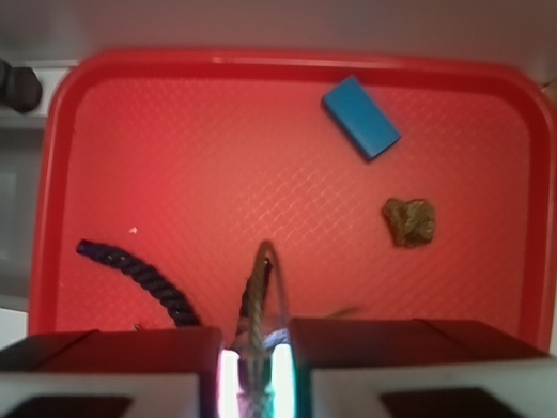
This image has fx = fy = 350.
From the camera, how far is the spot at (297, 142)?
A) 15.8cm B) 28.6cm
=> B
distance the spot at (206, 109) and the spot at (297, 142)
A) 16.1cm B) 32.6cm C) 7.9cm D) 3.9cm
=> C
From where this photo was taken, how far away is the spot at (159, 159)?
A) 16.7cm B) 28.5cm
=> B
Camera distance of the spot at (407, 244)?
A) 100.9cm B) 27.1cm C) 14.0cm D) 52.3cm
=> B
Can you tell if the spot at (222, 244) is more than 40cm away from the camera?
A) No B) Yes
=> A
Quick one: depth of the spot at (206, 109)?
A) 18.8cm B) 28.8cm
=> B
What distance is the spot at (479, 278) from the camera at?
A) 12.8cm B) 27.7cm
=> B
